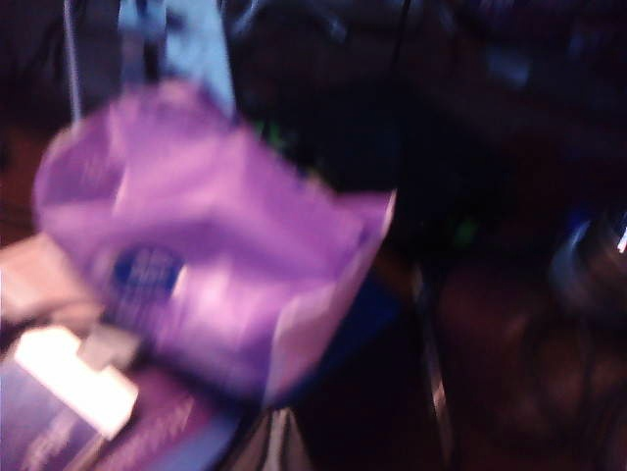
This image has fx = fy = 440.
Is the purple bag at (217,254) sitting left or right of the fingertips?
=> left
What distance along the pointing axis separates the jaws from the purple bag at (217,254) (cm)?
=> approx. 8.7 centimeters
